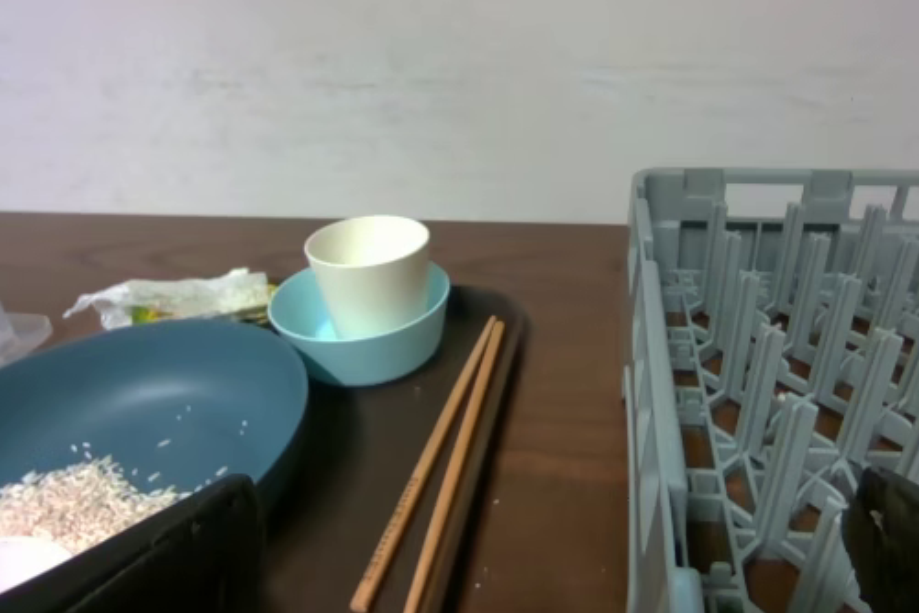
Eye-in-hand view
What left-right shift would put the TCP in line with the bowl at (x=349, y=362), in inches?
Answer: Around 4.8in left.
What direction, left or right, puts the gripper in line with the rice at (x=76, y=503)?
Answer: Looks like left.
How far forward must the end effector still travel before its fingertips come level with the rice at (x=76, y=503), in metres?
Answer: That'd be 0.158m.
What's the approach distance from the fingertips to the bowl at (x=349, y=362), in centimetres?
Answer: It's 24.7cm.
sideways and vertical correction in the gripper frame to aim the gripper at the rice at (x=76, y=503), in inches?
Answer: It's 9.5in left and 5.7in down.
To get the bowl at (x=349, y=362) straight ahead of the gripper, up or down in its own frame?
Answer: You'd move down.
